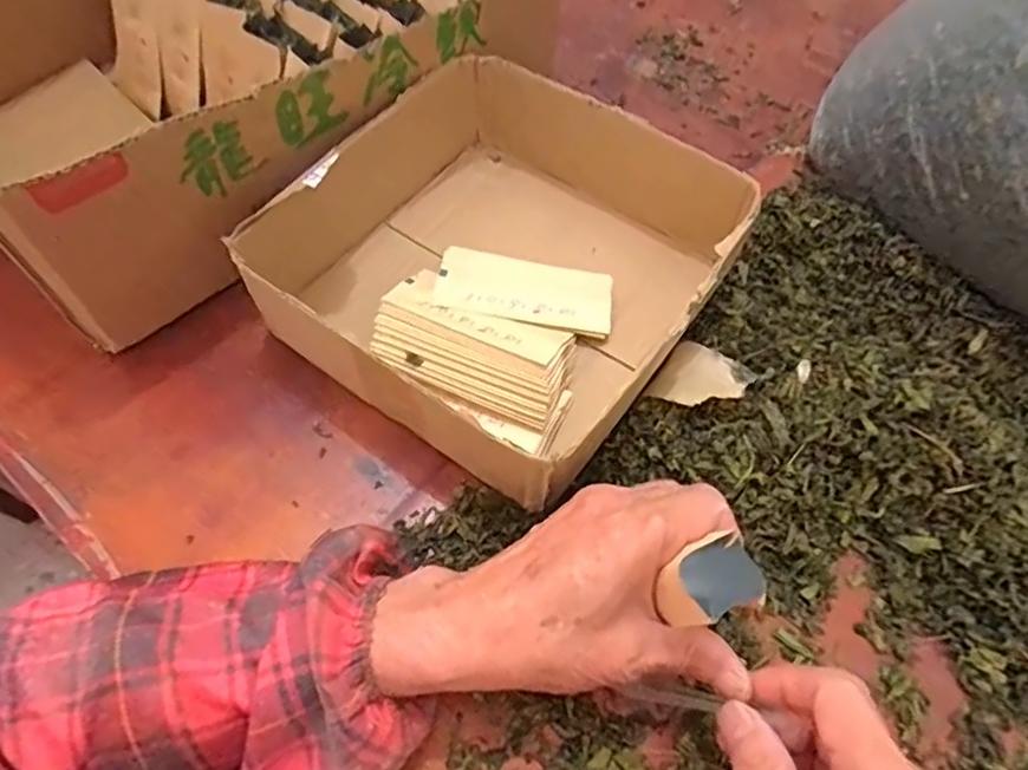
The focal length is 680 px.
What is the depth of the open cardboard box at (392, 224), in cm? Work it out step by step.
Opposite edges: (336, 145), (660, 367)
Real size ~ 24.2 cm
Apparent size = sqrt((660 - 336)**2 + (367 - 145)**2) = 393 px
Depth = focal length * real size / apparent size = 680 * 24.2 / 393 = 41.9 cm
